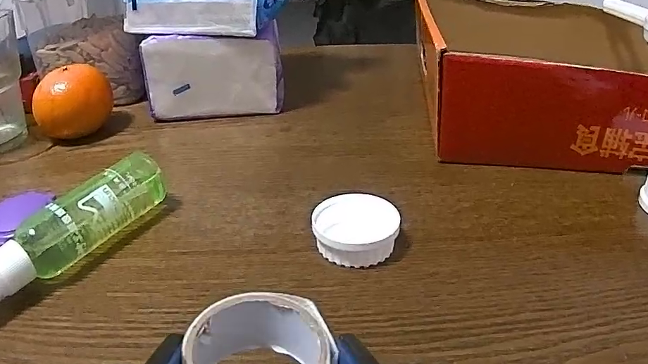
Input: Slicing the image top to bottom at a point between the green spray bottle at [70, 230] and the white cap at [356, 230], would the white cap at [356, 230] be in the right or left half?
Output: Right
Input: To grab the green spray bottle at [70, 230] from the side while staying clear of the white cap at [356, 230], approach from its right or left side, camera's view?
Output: Left
